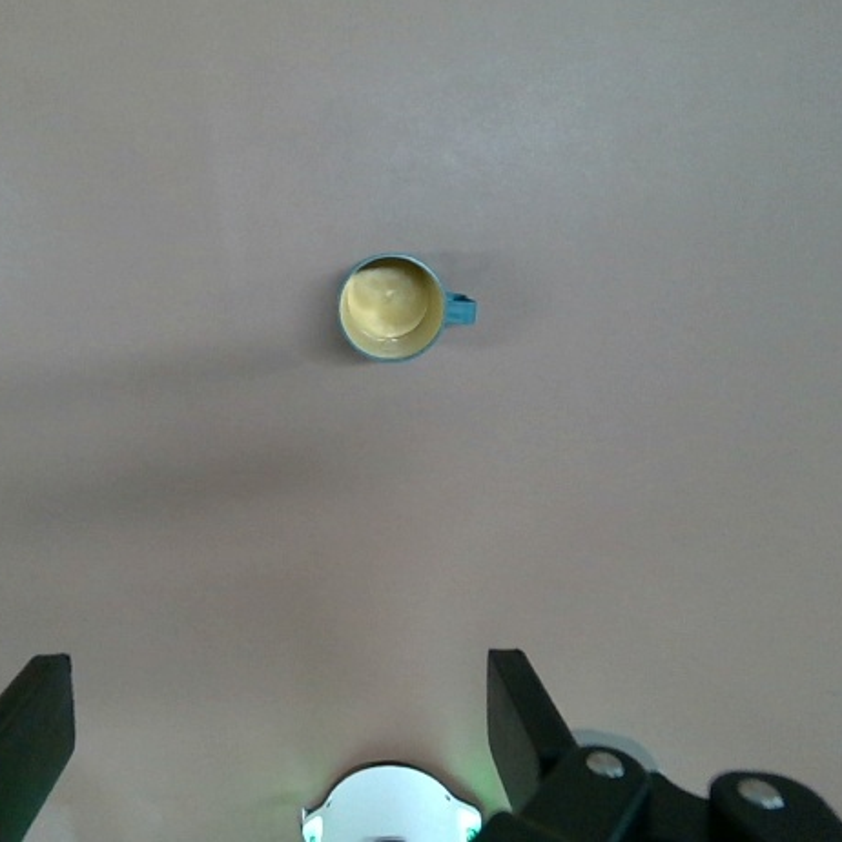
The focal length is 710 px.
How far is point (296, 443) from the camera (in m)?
0.651
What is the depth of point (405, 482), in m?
0.653
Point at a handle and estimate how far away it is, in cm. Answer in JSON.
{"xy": [458, 308], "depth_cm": 59.4}
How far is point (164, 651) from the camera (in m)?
0.712
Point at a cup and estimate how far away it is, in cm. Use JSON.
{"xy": [398, 305], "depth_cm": 61.2}
